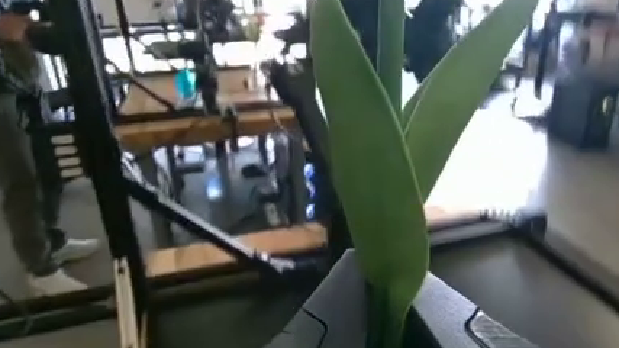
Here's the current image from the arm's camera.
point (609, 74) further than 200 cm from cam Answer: yes
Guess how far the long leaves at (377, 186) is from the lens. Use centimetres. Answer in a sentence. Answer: The z-distance from the camera to the long leaves at (377, 186) is 9 cm.
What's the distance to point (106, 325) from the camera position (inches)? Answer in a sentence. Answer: Along the camera's viewing axis, point (106, 325) is 29 in out.
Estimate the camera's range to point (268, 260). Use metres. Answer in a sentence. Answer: Point (268, 260) lies at roughly 0.81 m from the camera.
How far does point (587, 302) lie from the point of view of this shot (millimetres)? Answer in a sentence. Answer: In camera coordinates, point (587, 302) has a depth of 730 mm.
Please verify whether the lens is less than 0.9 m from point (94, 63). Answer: yes
